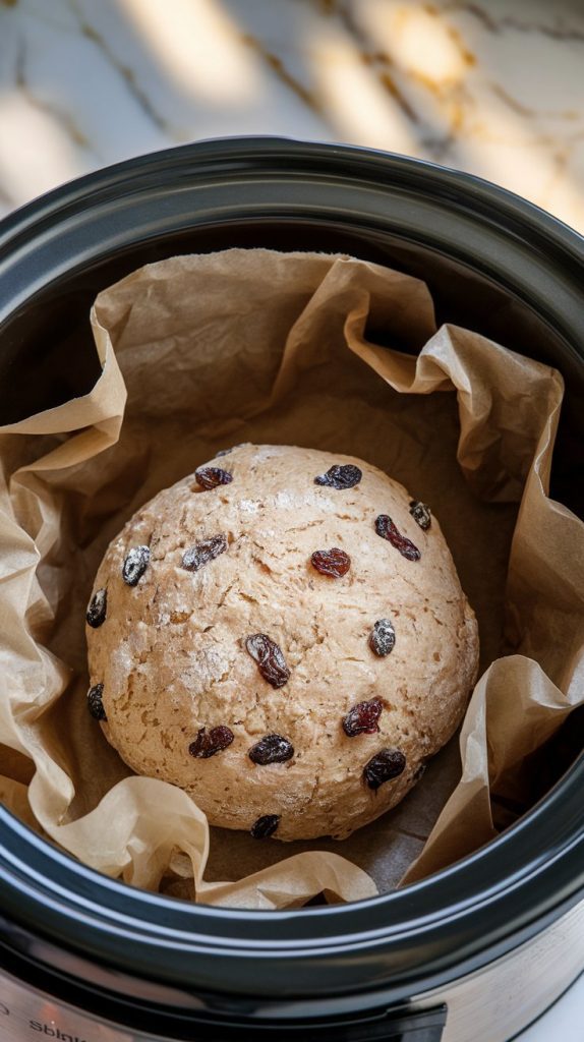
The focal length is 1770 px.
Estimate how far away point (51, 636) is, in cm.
83.7
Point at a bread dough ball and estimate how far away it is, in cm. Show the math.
Pixel: (281, 642)
Edge pixels: (175, 485), (394, 805)
Apparent span = sqrt((394 - 175)^2 + (805 - 485)^2) = 388 px
Physical span ≈ 17.0 cm
Depth = focal length * physical span / apparent span = 1770 * 17.0 / 388 = 77.6 cm
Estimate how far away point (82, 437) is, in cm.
82.7
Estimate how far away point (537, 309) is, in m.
0.781
